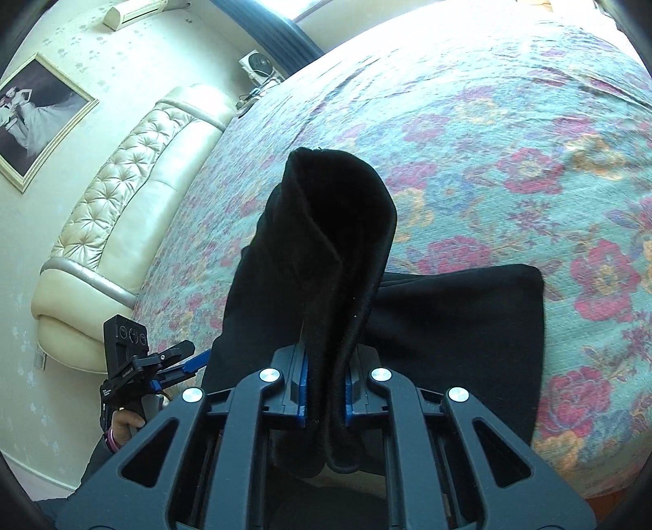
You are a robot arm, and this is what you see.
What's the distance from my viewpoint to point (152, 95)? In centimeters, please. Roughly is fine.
135 cm
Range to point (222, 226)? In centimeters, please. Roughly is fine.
60 cm
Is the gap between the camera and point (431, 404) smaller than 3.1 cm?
No
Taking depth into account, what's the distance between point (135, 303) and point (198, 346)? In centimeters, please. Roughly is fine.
85 cm
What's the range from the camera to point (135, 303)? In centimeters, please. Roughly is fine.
93 cm
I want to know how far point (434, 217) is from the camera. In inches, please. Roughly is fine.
9 in
